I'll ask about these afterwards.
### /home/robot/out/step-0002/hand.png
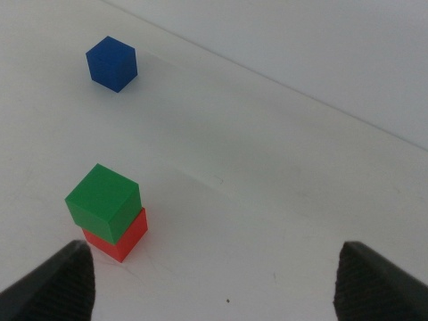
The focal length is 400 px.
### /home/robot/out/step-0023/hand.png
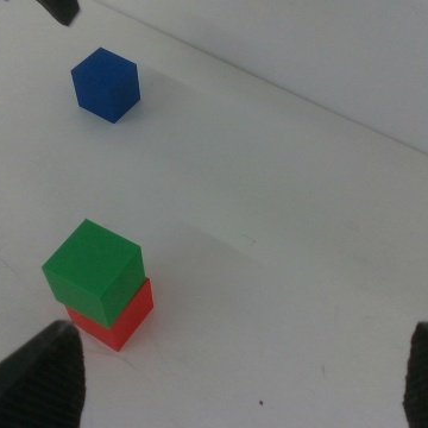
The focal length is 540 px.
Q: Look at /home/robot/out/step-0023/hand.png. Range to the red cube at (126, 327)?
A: Estimated at 44.3 centimeters.
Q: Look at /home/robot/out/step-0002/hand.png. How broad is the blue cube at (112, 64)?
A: 7.8 centimeters wide.
